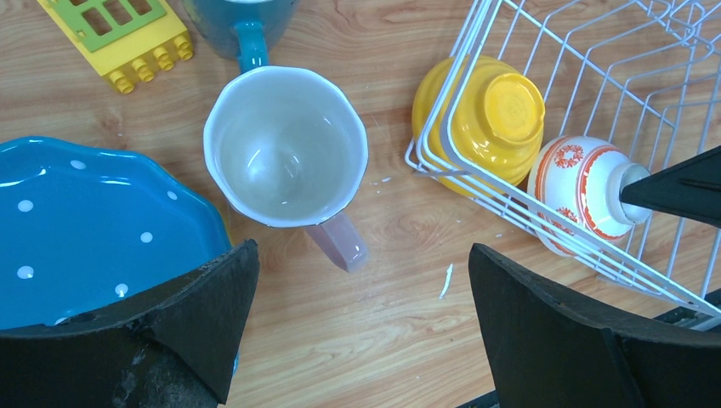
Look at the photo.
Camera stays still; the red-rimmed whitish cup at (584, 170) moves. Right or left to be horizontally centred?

left

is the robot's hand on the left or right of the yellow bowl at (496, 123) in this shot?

left

